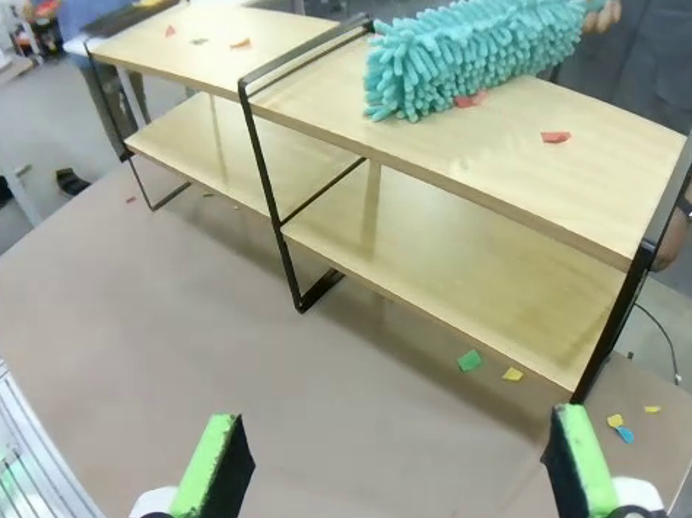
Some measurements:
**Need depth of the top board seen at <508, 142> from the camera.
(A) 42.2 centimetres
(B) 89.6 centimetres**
(A) 42.2 centimetres

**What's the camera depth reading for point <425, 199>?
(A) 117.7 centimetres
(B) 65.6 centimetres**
(B) 65.6 centimetres

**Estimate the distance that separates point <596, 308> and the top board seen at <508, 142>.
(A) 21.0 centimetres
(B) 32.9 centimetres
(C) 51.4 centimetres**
(A) 21.0 centimetres

